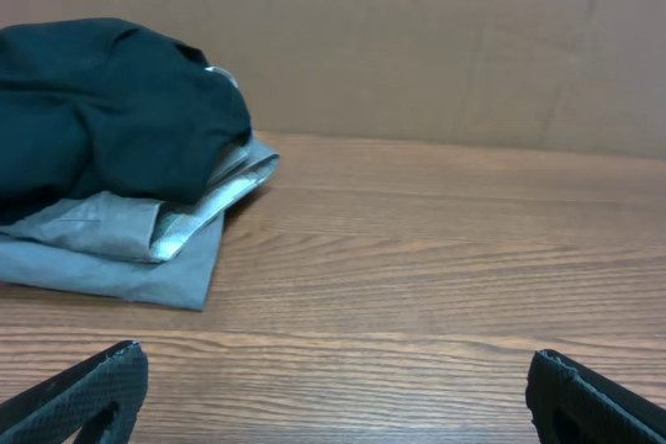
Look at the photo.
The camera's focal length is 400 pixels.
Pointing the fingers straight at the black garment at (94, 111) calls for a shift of 7.4 in left and 0.6 in up.
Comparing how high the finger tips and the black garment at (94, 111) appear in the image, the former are lower.
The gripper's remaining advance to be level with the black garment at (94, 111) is 9.3 in.
